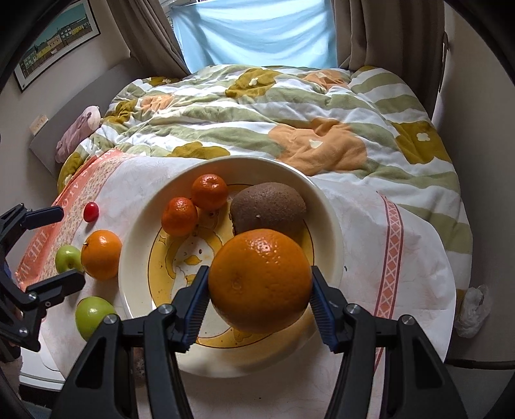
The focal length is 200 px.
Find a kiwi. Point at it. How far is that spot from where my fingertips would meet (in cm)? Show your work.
Where the fingertips would meet: pixel (259, 274), depth ≈ 12.9 cm
Kiwi: pixel (272, 205), depth ≈ 14.4 cm
Ahead = object depth - fingertip depth = 14.4 - 12.9 = 1.5 cm
Right of the fingertips ≈ 1.0 cm
Down from the fingertips ≈ -4.7 cm
Straight-line distance = sqrt(ahead^2 + right^2 + down^2) = sqrt(1.5^2 + 1.0^2 + (-4.7)^2) = 5.0 cm
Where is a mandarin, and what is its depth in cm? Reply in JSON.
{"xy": [260, 279], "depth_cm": 8.7}
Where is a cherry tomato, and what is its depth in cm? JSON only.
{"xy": [92, 211], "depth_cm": 23.8}
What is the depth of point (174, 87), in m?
0.971
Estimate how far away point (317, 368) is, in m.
0.116
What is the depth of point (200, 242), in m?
0.186
